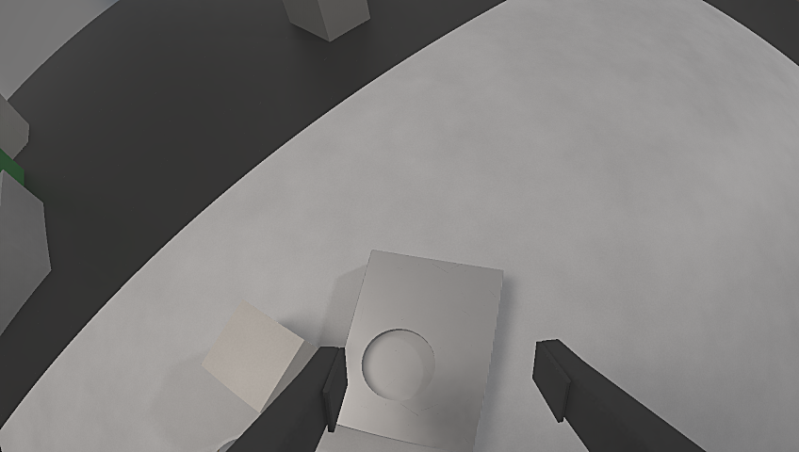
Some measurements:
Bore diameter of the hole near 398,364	34 mm
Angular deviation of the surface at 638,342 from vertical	90 degrees
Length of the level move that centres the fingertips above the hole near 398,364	22 mm
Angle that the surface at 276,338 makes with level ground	0 degrees
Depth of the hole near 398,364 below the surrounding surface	4 mm
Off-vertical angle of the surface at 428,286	90 degrees
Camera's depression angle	60 degrees
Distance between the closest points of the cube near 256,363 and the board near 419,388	10 mm
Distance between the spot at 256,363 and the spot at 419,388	73 mm
